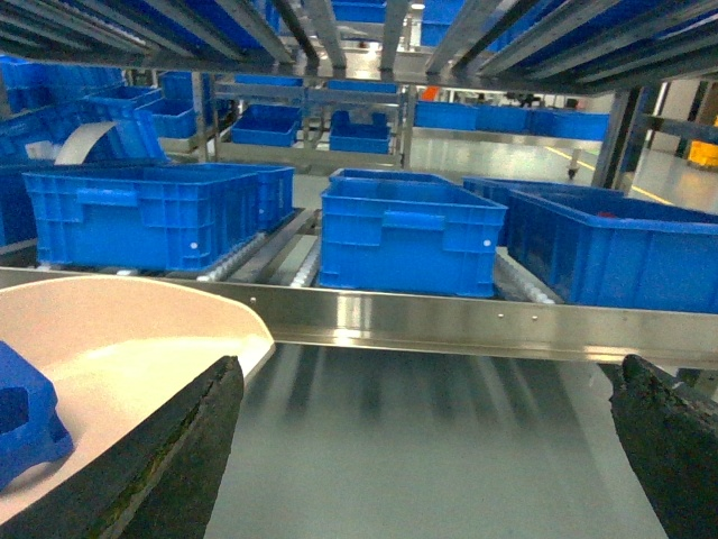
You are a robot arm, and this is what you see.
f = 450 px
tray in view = yes
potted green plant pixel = not in the image
